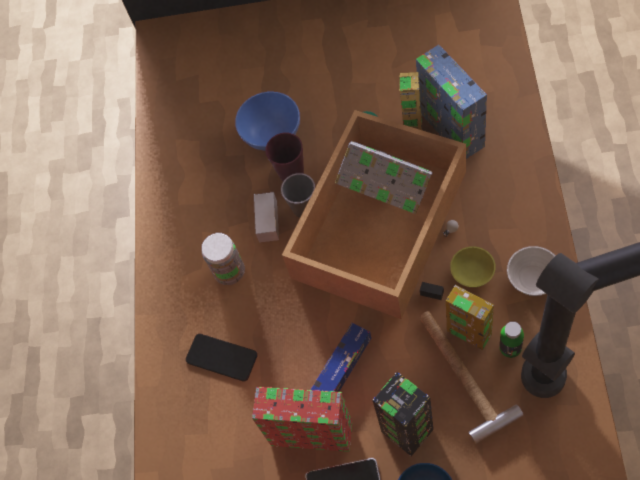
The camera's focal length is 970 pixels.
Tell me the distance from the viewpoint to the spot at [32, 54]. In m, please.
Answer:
Approximately 3.58 m.
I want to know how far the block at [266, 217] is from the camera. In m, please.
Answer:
It's 2.15 m away.
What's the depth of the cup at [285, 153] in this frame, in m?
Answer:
2.22 m from the camera.
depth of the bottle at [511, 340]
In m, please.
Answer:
Close to 1.90 m.
